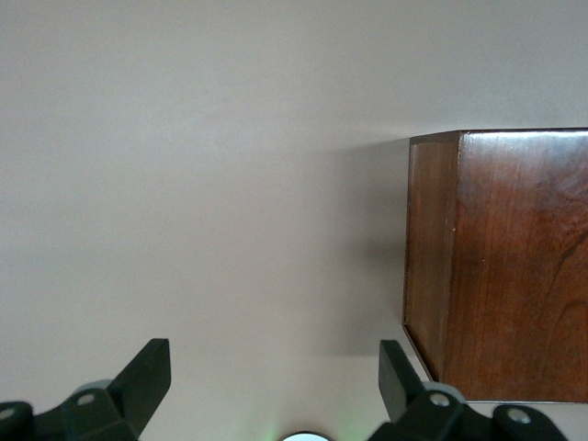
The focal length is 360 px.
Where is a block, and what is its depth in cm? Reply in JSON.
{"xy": [497, 277], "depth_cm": 42.1}
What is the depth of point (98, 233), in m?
0.659
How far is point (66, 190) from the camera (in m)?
0.646
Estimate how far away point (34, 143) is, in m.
0.631
